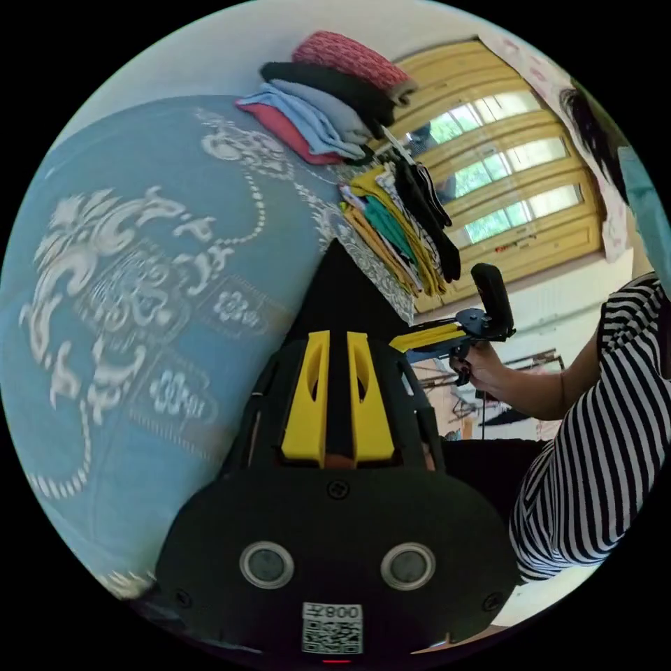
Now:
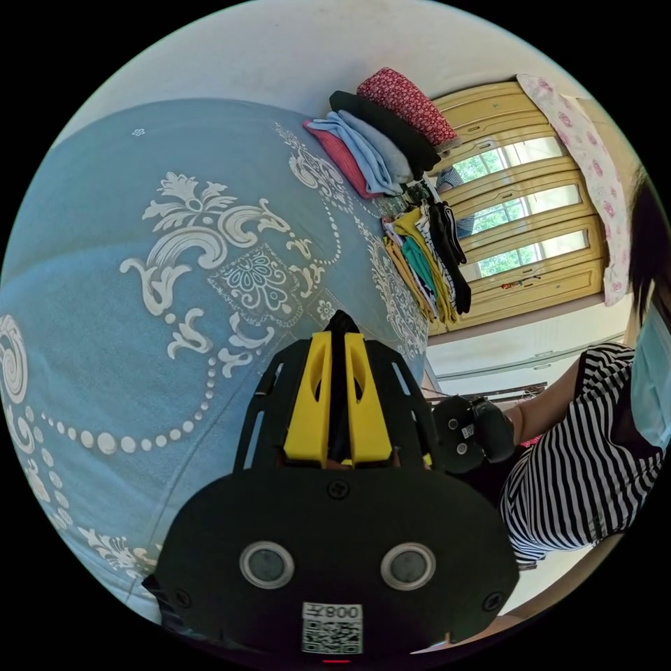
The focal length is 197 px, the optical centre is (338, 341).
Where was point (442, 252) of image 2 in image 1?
[416, 210]
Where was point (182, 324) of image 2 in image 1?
[57, 366]
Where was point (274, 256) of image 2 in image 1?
[153, 251]
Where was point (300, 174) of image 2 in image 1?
[215, 149]
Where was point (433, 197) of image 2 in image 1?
[404, 160]
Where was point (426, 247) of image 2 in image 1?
[394, 205]
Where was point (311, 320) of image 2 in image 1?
[204, 324]
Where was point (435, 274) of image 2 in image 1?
[410, 237]
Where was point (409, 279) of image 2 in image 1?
[380, 248]
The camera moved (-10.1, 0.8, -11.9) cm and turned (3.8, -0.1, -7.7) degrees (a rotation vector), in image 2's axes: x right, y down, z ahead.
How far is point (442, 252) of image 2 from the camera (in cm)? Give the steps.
In image 1: (416, 210)
Lens distortion: too large to triangulate
Depth by eye ≈ 56.9 cm
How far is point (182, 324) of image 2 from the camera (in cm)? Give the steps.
In image 1: (57, 366)
Lens distortion: too large to triangulate
Depth by eye ≈ 16.9 cm
